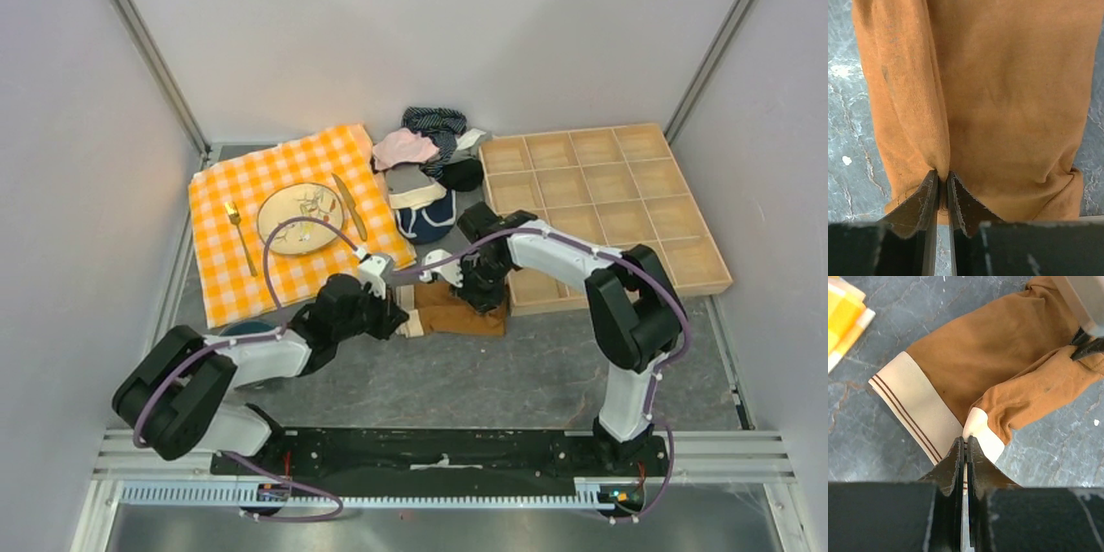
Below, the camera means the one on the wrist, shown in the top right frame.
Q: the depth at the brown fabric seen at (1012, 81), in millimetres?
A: about 135 millimetres
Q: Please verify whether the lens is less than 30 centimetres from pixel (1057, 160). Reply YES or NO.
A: YES
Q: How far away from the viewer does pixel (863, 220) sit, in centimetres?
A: about 20.2 centimetres
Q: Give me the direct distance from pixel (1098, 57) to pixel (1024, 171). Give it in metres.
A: about 0.072 metres
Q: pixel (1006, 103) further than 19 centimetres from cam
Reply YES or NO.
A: NO
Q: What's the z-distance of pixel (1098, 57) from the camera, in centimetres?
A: about 13.5 centimetres
